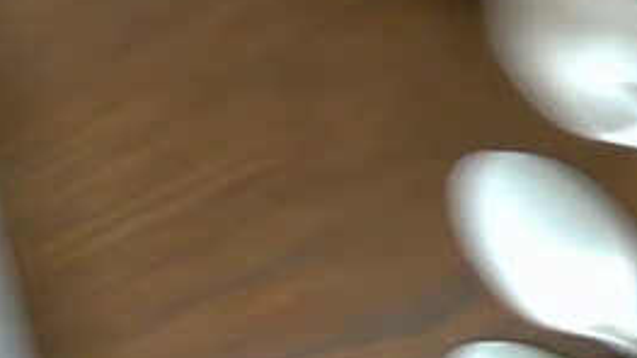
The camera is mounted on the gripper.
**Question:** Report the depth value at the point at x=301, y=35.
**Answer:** 10.0 inches

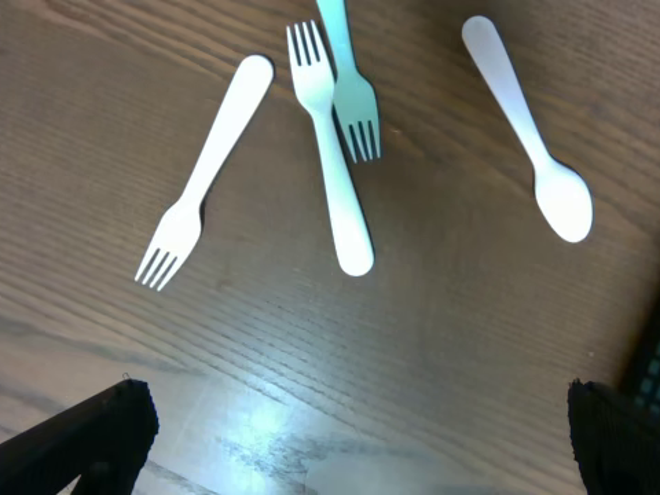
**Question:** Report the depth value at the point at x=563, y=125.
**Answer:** 11.1 inches

